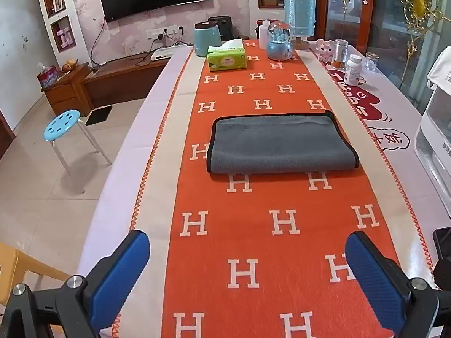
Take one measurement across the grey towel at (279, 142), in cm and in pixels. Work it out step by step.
Physical size: about 29.5 cm
Edges: (209, 147), (345, 139)
Size in pixels = sqrt((345 - 209)^2 + (147 - 139)^2) = 136 px
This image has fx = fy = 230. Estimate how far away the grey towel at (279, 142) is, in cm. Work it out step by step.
Distance from the camera = focal length * physical size / size in pixels = 230 * 29.5 / 136 = 49.9 cm
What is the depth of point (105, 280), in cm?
6.7
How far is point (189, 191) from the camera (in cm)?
42.7
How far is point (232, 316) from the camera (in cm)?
27.4
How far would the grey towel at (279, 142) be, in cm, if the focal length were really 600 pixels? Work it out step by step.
Distance from the camera = focal length * physical size / size in pixels = 600 * 29.5 / 136 = 130.1 cm
